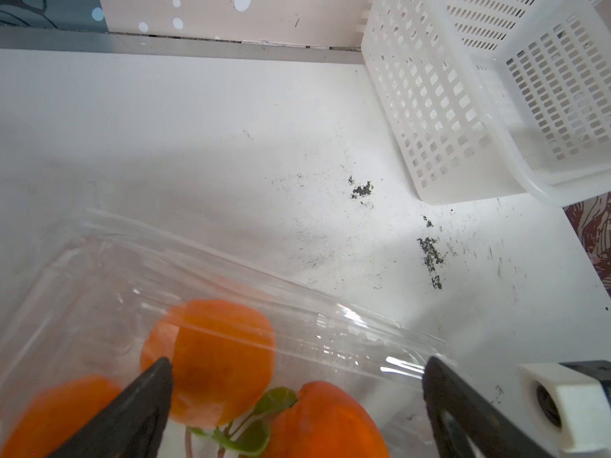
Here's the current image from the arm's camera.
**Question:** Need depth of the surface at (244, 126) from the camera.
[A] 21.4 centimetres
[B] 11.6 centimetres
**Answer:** [A] 21.4 centimetres

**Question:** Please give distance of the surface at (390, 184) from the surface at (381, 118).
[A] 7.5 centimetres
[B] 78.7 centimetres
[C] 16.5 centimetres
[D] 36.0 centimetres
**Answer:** [A] 7.5 centimetres

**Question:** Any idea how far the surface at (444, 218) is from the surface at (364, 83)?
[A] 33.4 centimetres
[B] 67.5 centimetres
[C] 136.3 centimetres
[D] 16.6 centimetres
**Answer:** [D] 16.6 centimetres

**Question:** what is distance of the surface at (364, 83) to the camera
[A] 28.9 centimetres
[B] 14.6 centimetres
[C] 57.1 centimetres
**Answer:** [A] 28.9 centimetres

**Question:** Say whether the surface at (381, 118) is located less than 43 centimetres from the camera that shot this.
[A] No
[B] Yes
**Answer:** [B] Yes

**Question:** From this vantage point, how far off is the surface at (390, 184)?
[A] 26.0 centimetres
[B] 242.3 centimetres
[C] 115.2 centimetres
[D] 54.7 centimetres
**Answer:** [A] 26.0 centimetres

